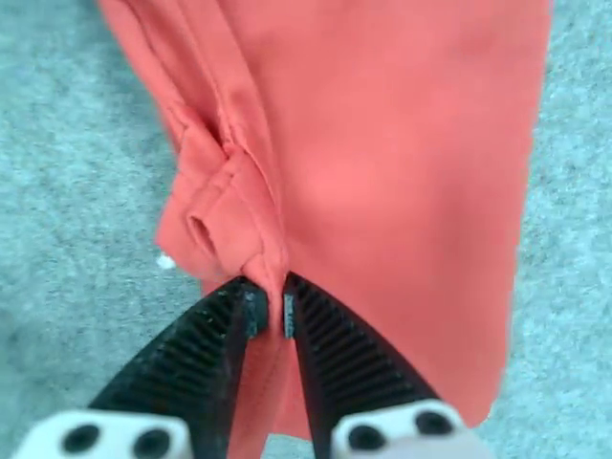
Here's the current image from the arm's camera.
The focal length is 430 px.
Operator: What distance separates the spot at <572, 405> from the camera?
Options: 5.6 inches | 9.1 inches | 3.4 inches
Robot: 9.1 inches
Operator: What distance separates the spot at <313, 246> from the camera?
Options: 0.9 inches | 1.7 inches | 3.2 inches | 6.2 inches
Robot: 6.2 inches
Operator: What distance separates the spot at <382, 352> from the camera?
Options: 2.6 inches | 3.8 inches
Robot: 3.8 inches
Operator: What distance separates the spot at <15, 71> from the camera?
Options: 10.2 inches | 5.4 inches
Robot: 5.4 inches
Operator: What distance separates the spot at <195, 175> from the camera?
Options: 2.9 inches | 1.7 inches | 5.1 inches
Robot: 5.1 inches
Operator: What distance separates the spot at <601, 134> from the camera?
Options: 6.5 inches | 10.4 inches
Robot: 6.5 inches
